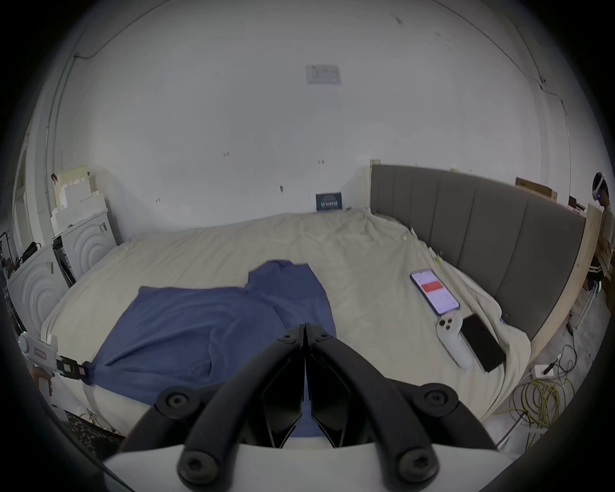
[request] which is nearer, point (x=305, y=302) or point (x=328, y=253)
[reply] Point (x=305, y=302)
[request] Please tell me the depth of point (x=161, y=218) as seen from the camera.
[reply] 111.3 cm
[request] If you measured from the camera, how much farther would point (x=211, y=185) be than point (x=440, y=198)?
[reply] 59.6 cm
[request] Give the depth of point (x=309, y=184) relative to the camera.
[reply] 114.7 cm
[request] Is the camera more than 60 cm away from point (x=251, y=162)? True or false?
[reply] True
